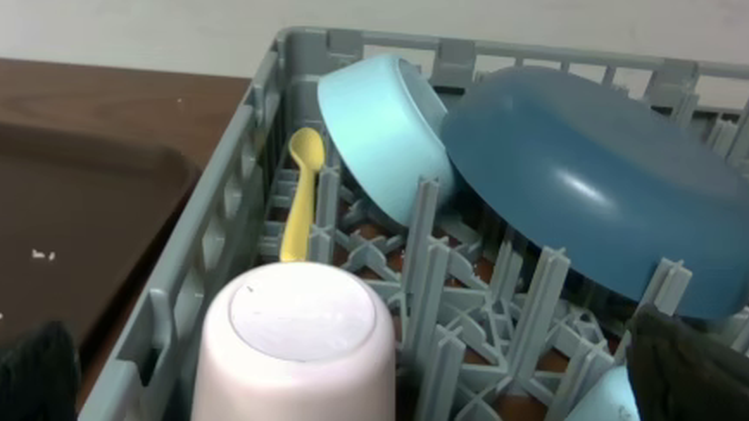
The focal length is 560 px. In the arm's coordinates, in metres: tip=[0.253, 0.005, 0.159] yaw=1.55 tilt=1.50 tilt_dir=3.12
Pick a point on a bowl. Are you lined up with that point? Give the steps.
Bowl: at (597, 178)
Going straight down, the gripper lands: below the picture
Gap right in the picture ≈ 0.127 m
Gap up in the picture ≈ 0.172 m
Picture right, in the arm's axes = (cos(yaw), sin(yaw)) = (cos(1.55), sin(1.55)) = (0.021, 1.000)
Picture up, in the arm's axes = (-sin(yaw), cos(yaw)) = (-1.000, 0.021)
Move = gap right × picture right + gap up × picture up = 0.127 × (0.021, 1.000) + 0.172 × (-1.000, 0.021) = (-0.169, 0.131) m
Goal = tip + move = (0.253, 0.005) + (-0.169, 0.131) = (0.084, 0.136) m
Length of the move = √((-0.169)² + 0.131²) = 0.214 m
Lined up (within 0.02 m)? 0.214 ≥ 0.02, so no
